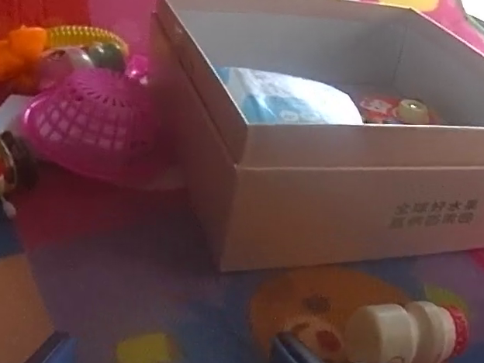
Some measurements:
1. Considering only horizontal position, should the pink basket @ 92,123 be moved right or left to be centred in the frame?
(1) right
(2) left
1
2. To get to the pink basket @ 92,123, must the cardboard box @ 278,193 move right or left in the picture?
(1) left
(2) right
1
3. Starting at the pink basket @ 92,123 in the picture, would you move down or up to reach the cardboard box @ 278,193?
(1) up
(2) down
2
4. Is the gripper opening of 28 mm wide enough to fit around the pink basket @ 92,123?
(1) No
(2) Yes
1
